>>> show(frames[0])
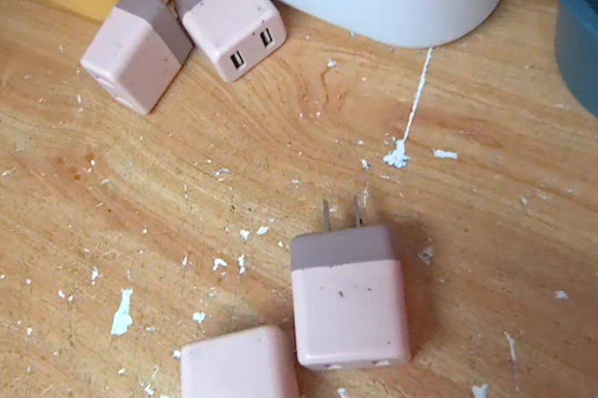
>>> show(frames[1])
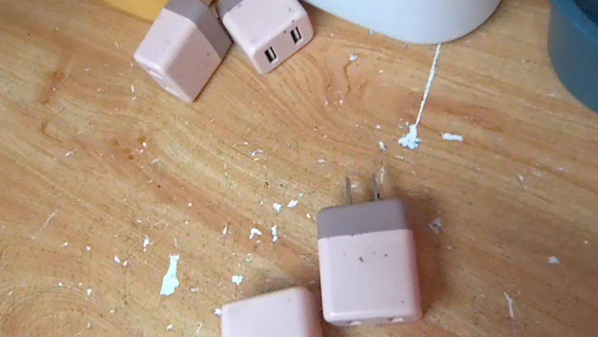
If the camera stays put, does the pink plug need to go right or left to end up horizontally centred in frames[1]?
right
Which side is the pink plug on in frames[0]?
left
